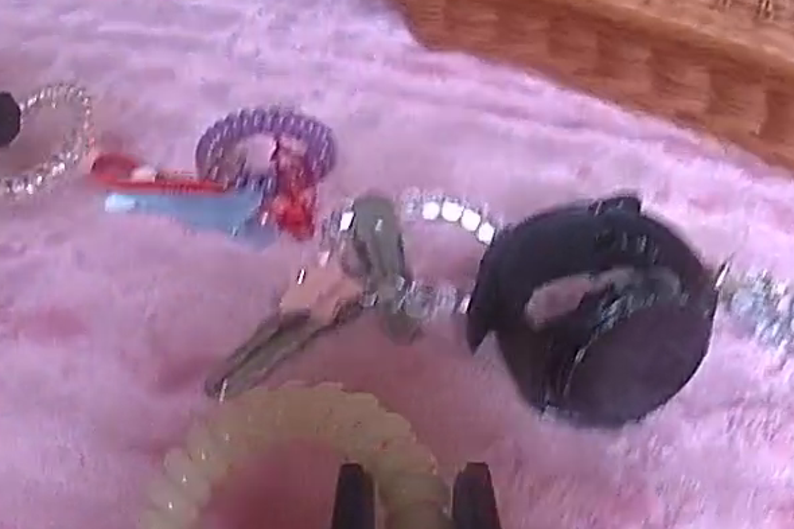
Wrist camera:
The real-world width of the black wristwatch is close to 6.5 centimeters.
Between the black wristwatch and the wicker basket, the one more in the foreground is the black wristwatch.
